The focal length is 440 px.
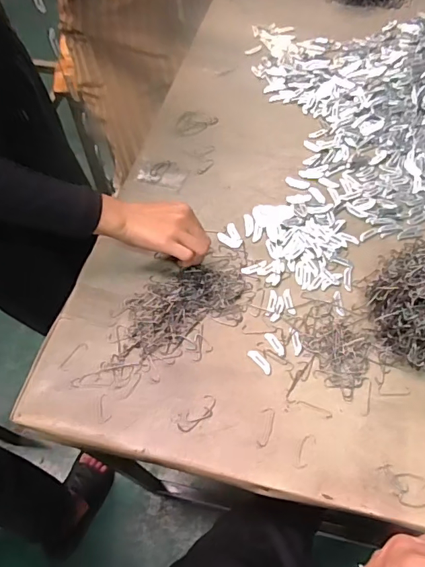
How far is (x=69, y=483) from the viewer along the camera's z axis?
1.111 m

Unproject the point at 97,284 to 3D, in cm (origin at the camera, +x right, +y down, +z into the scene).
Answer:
(-15.1, 0.2, 60.4)

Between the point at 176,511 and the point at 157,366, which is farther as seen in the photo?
the point at 176,511

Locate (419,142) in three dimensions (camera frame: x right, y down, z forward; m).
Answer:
(0.323, -0.219, 0.688)

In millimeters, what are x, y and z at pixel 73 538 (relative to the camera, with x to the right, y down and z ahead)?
(-346, 637, 1093)

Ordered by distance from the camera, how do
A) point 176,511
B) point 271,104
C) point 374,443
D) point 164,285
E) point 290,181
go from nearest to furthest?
point 374,443, point 164,285, point 290,181, point 271,104, point 176,511

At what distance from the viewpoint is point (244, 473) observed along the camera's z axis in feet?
1.515

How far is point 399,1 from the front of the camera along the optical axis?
3.002ft

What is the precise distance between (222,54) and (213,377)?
62.1 cm

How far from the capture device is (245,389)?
20.06 inches

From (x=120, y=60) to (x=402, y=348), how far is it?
33.94 inches

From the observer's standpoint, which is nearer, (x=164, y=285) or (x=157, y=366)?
(x=157, y=366)

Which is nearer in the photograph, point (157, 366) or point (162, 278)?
point (157, 366)

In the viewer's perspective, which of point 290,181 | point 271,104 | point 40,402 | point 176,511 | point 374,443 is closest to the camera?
point 374,443

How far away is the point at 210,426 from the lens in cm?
48.9

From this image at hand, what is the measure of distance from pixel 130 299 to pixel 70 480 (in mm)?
772

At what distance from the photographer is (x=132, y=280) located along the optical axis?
0.602 metres

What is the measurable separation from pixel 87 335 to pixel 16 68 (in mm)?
410

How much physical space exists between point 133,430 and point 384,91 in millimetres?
651

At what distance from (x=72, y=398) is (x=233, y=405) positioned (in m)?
0.184

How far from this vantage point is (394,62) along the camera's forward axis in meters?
0.748

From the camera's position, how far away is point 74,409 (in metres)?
0.508

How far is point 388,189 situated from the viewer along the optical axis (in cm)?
65.6
